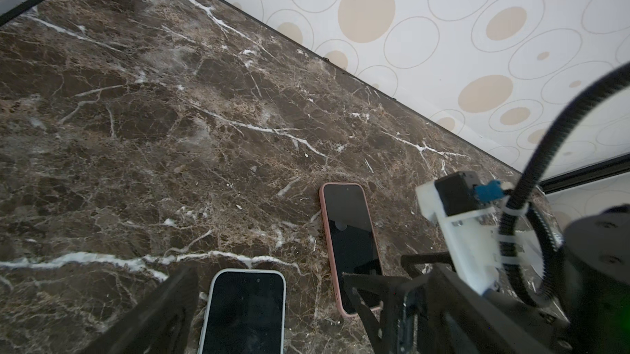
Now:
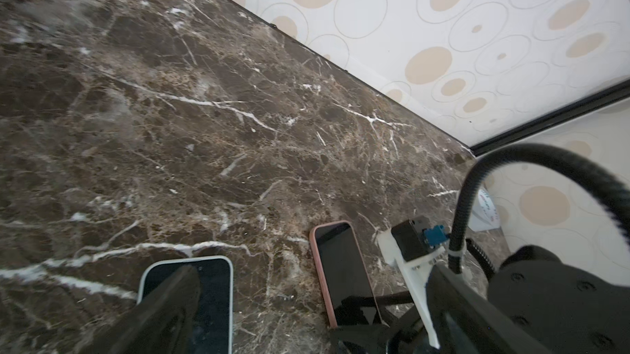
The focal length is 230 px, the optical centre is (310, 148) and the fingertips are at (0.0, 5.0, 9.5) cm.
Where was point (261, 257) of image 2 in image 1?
[310, 277]
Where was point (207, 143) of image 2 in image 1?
[267, 166]
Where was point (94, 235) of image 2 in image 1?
[179, 239]
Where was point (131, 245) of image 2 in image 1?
[204, 251]
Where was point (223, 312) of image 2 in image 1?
[276, 325]
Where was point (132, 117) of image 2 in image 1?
[211, 141]
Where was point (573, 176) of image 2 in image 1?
out of view
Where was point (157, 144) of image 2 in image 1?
[228, 165]
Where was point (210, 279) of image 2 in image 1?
[266, 292]
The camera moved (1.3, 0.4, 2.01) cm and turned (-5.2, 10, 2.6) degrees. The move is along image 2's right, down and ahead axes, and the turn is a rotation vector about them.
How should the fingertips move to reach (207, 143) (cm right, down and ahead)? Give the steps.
In image 1: (267, 166)
Lens distortion: small
With the camera's turn undone = (267, 166) rotated by (5.2, -10, -2.6) degrees = (224, 148)
Parallax in x = 224 − 207 = 17 px
Pixels from centre = 224 − 310 = -86 px
Depth = (focal length × move right − pixels from centre × move ahead) / parallax = (230 × 1.3 − (-86) × 2.01) / 17 = (299 − (-172.86)) / 17 = 471.86 / 17 = 27.8 cm
Right of the camera = (x − centre x) × depth / focal length = (207 − 310) × 27.8 / 230 = -12.4 cm
Down from the camera = (y − centre y) × depth / focal length = (143 − 148) × 27.8 / 230 = -0.6 cm
Offset = (right, down, depth) − fingertips = (-12.4, -0.6, 27.8) − (0.0, 5.0, 9.5) = (-12.4, -5.6, 18.3) cm
Would closing now pinch that exact spot? no
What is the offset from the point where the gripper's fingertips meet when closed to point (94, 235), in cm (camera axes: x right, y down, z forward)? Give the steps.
In image 1: (179, 239)
Lens distortion: small
With the camera's turn undone = (179, 239) rotated by (5.2, -10, -2.6) degrees = (130, 232)
Parallax in x = 130 − 94 = 36 px
Pixels from centre = 130 − 310 = -180 px
Depth = (focal length × move right − pixels from centre × move ahead) / parallax = (230 × 1.3 − (-180) × 2.01) / 36 = (299 − (-361.8)) / 36 = 660.8 / 36 = 18.4 cm
Right of the camera ≈ -17.3 cm
Down from the camera ≈ 6.6 cm
Offset = (right, down, depth) − fingertips = (-17.3, 6.6, 18.4) − (0.0, 5.0, 9.5) = (-17.3, 1.6, 8.9) cm
Would closing now pinch that exact spot? no
